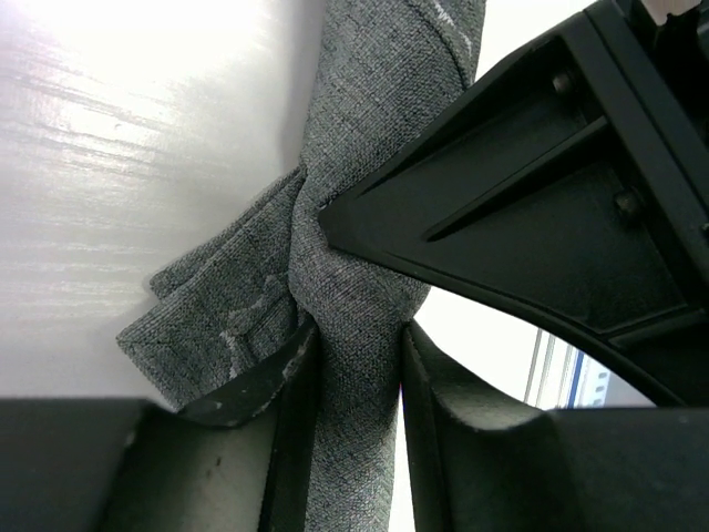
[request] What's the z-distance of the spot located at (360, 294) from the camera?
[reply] 0.131 m
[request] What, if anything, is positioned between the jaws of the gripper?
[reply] A bunched piece of grey cloth is between the gripper's jaws.
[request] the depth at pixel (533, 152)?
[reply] 0.101 m
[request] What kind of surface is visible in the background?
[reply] A smooth, shiny white surface
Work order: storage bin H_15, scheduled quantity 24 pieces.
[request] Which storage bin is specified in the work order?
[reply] The work order specifies storage bin H_15.
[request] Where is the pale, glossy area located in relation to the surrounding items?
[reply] The pale, glossy surface is beneath the grey fabric.
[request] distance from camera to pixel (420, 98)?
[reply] 0.127 m
